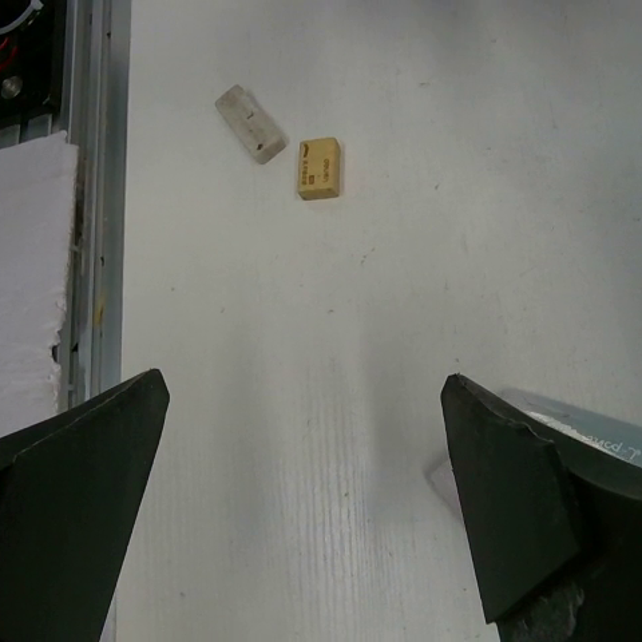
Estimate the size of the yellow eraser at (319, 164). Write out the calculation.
Physical size ~ 3.5 cm
Edge pixels: (318, 199), (320, 139)
Size in the image = sqrt((320 - 318)**2 + (199 - 139)**2) = 60 px
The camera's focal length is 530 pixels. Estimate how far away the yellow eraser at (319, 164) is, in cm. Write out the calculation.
Depth = focal length * physical size / size in the image = 530 * 3.5 / 60 = 30.9 cm
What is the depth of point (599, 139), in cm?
26.6
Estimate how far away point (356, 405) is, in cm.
27.0
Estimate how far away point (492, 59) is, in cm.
29.5
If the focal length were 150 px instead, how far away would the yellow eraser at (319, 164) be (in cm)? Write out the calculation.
Depth = focal length * physical size / size in the image = 150 * 3.5 / 60 = 8.8 cm
